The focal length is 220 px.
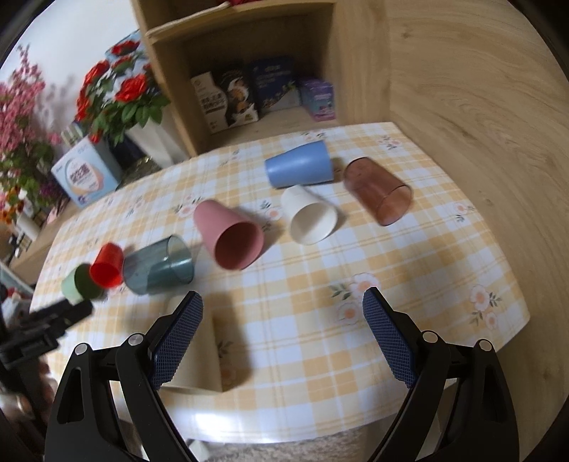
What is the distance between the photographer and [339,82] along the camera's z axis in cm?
45.8

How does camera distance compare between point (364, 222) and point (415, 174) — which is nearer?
point (364, 222)

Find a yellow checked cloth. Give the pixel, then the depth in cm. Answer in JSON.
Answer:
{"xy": [409, 270], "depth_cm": 24.5}

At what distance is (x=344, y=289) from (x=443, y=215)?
0.21 meters

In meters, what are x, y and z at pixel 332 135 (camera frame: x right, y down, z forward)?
(0.124, -0.242, 0.483)

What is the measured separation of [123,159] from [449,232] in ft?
3.30

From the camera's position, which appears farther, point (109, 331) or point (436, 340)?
point (109, 331)

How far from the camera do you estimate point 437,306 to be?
8.13 inches

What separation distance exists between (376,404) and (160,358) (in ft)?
0.69

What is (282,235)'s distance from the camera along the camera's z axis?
317 millimetres

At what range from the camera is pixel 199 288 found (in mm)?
285

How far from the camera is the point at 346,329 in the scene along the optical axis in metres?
0.22

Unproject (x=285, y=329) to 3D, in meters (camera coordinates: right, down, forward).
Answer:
(0.005, 0.105, 0.232)

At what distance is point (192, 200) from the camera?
41.5cm

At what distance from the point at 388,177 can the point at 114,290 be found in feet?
1.57

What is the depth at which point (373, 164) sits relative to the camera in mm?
289

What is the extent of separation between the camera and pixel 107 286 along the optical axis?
0.30 metres

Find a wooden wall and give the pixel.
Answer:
[480, 107]

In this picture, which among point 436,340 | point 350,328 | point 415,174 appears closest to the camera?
point 436,340
